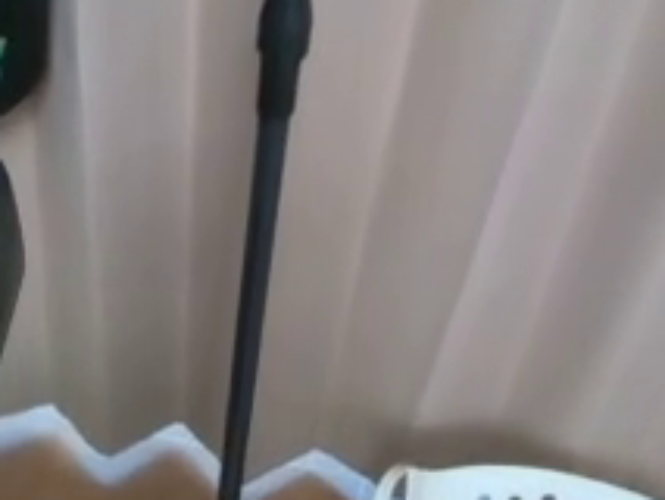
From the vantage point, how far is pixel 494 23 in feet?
3.051

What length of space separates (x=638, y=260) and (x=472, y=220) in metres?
0.177

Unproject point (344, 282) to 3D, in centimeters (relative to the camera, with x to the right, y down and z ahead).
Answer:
(1.5, 4.0, 121.1)

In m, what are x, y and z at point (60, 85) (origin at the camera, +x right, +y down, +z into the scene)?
(-0.272, -0.164, 1.013)

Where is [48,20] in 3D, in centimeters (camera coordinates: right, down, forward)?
(-26.4, -21.3, 94.1)

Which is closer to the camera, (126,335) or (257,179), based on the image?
(257,179)

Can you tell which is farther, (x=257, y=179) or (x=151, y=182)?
(x=151, y=182)

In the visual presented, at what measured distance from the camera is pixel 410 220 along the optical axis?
3.671 ft

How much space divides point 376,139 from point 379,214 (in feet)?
0.341

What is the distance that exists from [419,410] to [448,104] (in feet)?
1.368

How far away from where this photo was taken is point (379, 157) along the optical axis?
1.097 metres

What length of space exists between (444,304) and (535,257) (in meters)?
0.115

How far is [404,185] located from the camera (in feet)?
3.617

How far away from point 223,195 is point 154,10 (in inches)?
9.03

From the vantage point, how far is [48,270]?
1.213 metres

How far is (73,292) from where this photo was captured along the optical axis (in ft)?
3.931

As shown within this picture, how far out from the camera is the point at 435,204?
108.4 centimetres

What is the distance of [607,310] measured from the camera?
1.110 m

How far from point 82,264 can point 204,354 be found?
0.226 m

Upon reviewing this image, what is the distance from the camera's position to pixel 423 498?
1.007 m
